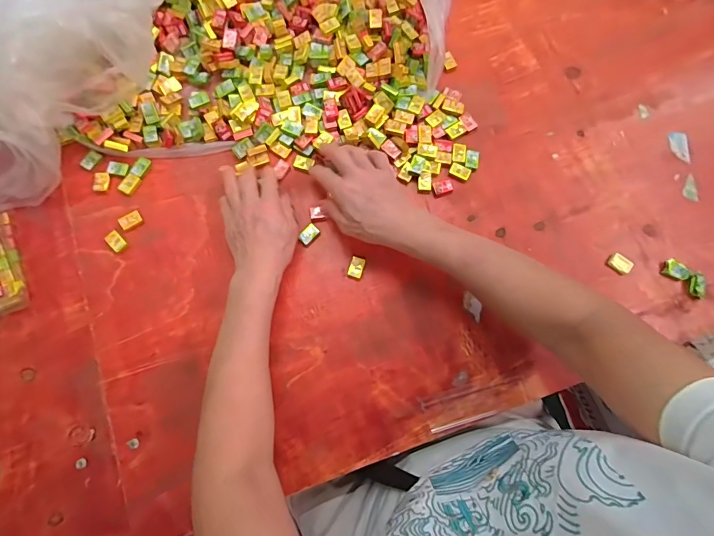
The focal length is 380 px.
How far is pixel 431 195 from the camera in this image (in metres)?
0.49

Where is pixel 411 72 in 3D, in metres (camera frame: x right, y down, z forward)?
(0.074, -0.263, 0.510)

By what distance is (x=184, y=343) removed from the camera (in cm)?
44.5

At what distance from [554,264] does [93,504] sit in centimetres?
60.0

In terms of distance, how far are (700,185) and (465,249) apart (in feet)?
1.24

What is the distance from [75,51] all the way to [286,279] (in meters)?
0.37

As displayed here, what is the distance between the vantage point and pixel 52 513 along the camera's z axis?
40.9cm

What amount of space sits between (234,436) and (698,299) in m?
0.56

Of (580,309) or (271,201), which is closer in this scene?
(580,309)

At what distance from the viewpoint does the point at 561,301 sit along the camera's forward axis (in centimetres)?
35.0

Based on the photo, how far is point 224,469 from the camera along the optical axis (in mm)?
319

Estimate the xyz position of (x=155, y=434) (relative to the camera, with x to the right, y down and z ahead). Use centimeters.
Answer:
(-22.6, 18.7, 42.4)

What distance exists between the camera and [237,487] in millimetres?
312

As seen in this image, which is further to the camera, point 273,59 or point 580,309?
point 273,59

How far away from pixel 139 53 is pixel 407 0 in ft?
1.17

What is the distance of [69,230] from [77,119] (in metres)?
0.14

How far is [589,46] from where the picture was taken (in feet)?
1.77

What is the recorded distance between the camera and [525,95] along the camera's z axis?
0.53 metres

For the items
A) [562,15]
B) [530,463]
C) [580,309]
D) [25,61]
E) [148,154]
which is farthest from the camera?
[562,15]

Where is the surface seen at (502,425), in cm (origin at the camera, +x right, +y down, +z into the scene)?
(18.0, 19.4, 46.7)

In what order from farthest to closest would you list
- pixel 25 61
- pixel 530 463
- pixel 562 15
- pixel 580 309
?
1. pixel 562 15
2. pixel 25 61
3. pixel 580 309
4. pixel 530 463

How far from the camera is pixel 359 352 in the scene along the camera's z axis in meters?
0.45

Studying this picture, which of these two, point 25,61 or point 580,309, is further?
point 25,61
